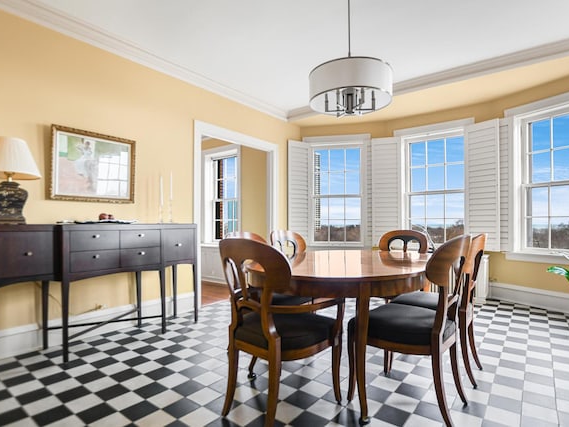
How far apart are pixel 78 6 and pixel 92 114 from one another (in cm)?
88

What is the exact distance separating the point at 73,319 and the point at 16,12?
2.61m

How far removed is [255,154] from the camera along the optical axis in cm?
594

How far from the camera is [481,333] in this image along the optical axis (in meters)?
3.13

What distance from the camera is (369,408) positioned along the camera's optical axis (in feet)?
6.21

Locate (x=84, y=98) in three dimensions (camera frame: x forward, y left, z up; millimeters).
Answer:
(3157, 1859, 1070)

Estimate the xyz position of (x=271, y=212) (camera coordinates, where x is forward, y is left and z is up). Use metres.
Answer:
(5.38, 0.21, 0.02)

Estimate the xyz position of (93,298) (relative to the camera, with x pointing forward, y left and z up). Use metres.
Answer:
(3.21, 1.81, -0.81)

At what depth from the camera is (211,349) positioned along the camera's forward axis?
282 cm

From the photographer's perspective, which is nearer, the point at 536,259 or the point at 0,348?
the point at 0,348

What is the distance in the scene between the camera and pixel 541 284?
4011mm

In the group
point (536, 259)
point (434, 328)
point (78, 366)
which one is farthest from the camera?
point (536, 259)

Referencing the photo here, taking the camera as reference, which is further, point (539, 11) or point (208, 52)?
point (208, 52)

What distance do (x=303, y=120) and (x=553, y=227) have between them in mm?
3719

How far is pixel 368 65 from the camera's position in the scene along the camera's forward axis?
6.70 ft

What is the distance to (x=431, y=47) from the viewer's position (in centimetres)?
342

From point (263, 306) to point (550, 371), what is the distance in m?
2.18

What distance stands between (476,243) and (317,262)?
99 centimetres

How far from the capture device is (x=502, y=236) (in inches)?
172

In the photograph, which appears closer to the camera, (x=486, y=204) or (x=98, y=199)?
(x=98, y=199)

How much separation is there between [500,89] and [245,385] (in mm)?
4387

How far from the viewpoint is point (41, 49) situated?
2906 millimetres

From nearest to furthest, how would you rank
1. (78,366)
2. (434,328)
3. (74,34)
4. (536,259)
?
(434,328), (78,366), (74,34), (536,259)
